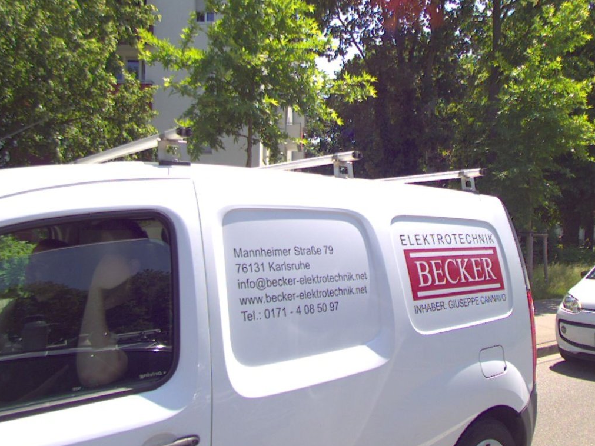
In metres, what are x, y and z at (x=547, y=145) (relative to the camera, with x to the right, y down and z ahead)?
(5.29, -1.58, 12.29)

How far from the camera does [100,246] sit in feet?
6.20

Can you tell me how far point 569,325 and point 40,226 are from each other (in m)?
6.31

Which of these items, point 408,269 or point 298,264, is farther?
point 408,269

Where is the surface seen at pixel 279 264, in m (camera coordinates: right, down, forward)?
(-0.07, 0.15, 2.18)

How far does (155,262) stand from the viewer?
2.01m

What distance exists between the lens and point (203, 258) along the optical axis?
75.0 inches

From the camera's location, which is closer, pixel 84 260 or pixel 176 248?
pixel 84 260

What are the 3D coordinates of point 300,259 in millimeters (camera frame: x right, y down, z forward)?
(12, 139, 2275)

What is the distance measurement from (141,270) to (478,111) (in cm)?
2038

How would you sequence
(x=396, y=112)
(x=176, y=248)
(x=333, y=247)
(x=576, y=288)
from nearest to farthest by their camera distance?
(x=176, y=248) → (x=333, y=247) → (x=576, y=288) → (x=396, y=112)

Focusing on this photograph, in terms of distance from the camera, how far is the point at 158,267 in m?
1.99

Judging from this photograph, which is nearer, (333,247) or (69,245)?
(69,245)

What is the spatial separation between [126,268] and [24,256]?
0.46 m

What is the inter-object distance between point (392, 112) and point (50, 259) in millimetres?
15400

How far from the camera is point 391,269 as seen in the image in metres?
2.53

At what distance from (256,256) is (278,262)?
10cm

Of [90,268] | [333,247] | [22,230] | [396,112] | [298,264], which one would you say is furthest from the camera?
[396,112]

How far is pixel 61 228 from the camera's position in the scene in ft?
5.83

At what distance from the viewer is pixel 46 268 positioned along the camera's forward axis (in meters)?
1.72

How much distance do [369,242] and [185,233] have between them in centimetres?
92

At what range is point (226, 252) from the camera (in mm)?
2025

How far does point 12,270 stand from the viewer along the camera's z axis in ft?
5.49
